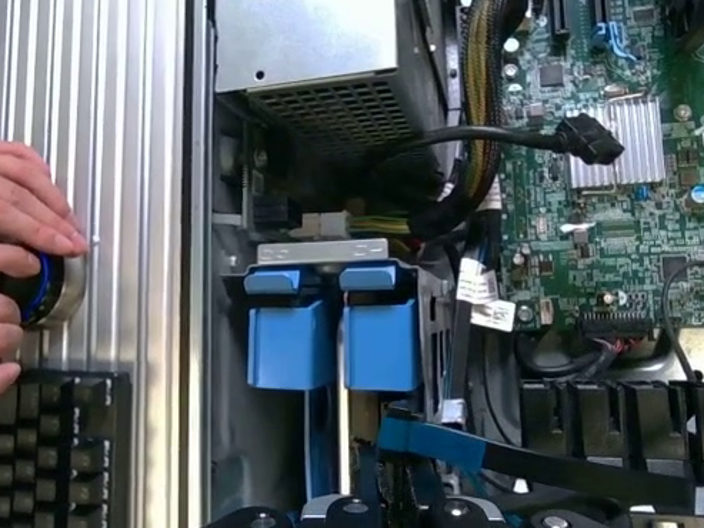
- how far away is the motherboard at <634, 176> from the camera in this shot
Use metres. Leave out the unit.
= 0.281
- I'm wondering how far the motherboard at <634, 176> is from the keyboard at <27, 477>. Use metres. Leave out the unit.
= 0.395
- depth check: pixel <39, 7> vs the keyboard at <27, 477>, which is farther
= pixel <39, 7>
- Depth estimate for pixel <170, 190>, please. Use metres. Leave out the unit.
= 0.387
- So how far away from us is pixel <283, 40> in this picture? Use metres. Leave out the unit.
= 0.183
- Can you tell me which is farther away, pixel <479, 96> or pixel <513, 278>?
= pixel <513, 278>
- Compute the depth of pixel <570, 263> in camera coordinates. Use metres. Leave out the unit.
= 0.292
